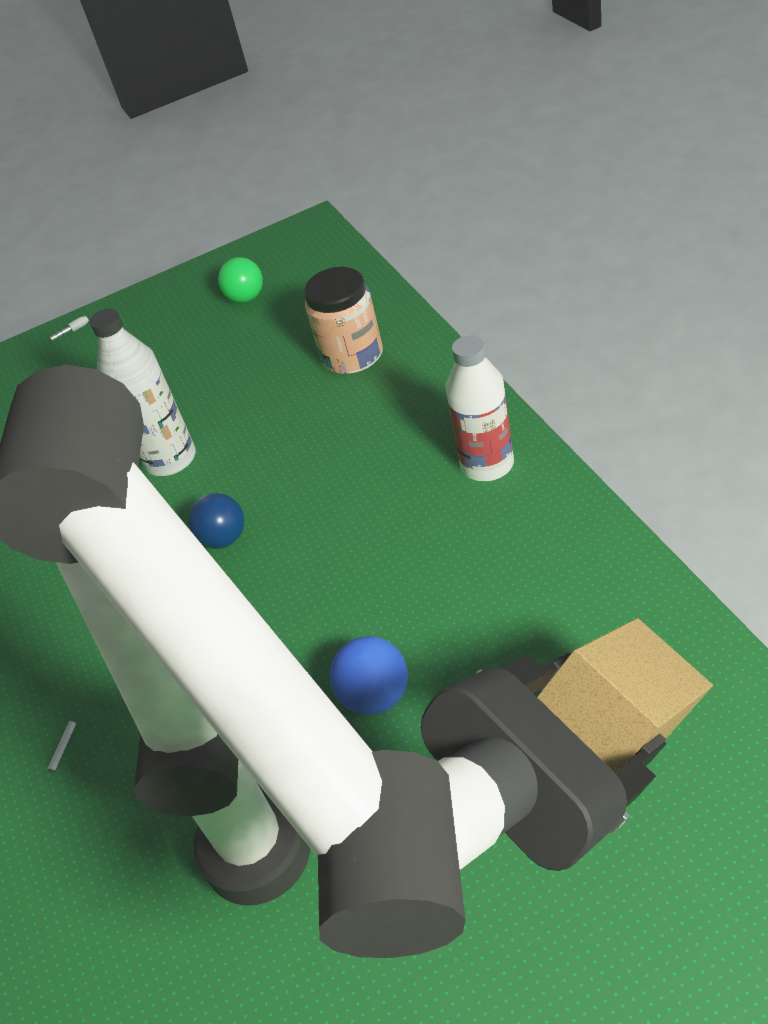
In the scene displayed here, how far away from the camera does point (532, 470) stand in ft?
3.527

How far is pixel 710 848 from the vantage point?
78.4 cm

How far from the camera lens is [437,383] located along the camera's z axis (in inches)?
46.96

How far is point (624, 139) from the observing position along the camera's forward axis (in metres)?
2.686

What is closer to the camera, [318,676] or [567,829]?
[567,829]

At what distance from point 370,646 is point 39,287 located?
2164mm

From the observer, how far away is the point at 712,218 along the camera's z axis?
239.3 centimetres

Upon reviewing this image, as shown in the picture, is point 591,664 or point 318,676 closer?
point 591,664

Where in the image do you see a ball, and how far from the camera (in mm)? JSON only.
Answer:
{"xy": [216, 520], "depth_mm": 1043}

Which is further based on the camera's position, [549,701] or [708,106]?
[708,106]

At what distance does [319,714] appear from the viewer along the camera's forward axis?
1.622ft

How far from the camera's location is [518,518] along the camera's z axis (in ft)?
3.397

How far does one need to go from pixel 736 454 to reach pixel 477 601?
1.095 metres

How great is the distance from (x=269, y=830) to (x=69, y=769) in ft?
0.774

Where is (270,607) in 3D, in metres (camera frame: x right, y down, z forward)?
(-0.110, 0.092, 1.018)

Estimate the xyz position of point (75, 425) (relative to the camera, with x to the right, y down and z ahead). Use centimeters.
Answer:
(-14.6, -4.1, 49.9)

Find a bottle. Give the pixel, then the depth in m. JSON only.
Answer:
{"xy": [150, 389], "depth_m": 1.094}

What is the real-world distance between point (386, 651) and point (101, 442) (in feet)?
1.424

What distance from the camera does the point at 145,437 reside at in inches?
44.51
